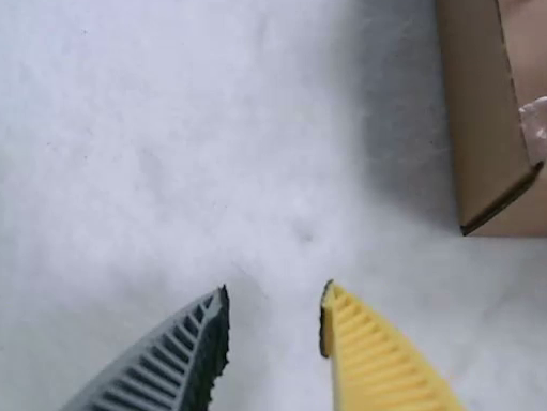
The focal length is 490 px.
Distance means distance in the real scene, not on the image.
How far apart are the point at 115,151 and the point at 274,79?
0.191 feet

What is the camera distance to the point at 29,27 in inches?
6.64

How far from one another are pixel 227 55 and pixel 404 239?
8.5 cm

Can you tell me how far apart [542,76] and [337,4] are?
7.1 cm

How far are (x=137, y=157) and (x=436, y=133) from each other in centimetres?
9.9

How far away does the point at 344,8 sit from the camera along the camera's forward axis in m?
0.172

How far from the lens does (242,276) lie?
0.496 ft

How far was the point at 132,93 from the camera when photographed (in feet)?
0.533

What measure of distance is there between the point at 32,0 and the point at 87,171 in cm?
7.0

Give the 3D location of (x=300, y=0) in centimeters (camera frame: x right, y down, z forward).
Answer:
(0.9, -7.2, 17.2)

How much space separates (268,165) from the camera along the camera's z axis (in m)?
0.158

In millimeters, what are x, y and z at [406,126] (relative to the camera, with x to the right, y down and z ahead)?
(44, -26, 164)

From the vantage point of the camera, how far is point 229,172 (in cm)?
15.7

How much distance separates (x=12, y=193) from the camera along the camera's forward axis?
0.153 m

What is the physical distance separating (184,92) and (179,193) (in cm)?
3.5

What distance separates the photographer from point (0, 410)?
0.476 feet

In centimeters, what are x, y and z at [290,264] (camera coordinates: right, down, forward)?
(0.5, 1.9, 15.2)

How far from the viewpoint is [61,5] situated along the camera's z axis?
171 mm
